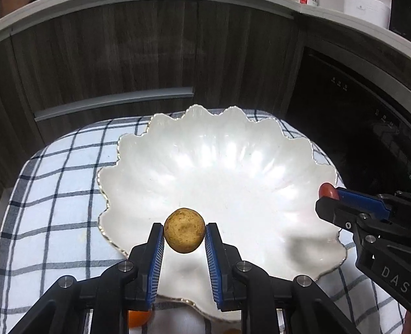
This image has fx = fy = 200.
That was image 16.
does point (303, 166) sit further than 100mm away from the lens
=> yes
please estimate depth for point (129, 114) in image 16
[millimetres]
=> 638mm
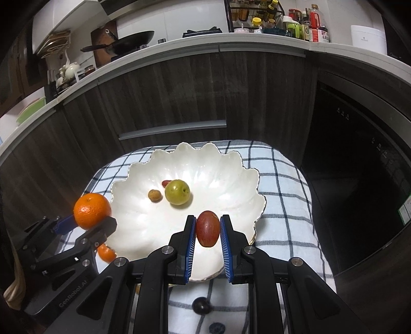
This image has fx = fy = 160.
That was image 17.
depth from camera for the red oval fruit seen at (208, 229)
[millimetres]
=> 108mm
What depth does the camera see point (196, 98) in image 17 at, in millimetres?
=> 610mm
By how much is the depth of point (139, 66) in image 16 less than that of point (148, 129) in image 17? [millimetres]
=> 184mm
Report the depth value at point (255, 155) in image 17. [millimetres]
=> 388mm
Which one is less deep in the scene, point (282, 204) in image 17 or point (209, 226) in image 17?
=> point (209, 226) in image 17
